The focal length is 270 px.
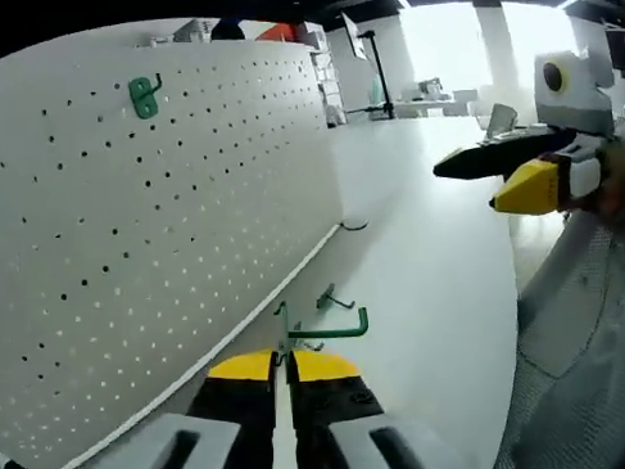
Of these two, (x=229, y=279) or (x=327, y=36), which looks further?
(x=327, y=36)

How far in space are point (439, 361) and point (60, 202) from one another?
0.401 metres

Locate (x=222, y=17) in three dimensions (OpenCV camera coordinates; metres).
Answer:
(-1.145, -3.019, 2.729)

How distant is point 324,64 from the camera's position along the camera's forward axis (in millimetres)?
4032

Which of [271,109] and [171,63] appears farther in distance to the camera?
[271,109]

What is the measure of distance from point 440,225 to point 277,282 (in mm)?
329

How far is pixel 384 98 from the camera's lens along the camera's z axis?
200.8cm

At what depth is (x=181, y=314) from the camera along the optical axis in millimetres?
274

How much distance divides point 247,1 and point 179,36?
1367mm

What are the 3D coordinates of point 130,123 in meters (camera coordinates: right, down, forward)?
(-0.168, -0.103, 0.197)

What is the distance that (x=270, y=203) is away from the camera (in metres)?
0.384

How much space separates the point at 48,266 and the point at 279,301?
31.5 centimetres

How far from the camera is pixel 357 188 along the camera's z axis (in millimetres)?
756

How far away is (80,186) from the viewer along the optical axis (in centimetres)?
16.6

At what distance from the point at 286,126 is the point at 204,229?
0.691 feet

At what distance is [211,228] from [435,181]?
613 mm

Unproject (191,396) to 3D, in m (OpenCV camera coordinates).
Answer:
(-0.136, 0.195, 0.258)

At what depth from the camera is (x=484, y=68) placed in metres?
3.599

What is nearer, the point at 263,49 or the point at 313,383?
the point at 313,383

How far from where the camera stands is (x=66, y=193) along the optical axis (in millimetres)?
155

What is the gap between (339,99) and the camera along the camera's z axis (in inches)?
173.56

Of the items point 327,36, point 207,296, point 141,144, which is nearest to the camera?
point 141,144

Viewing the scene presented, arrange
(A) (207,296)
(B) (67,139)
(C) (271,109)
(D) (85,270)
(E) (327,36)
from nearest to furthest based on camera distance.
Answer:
(B) (67,139), (D) (85,270), (A) (207,296), (C) (271,109), (E) (327,36)
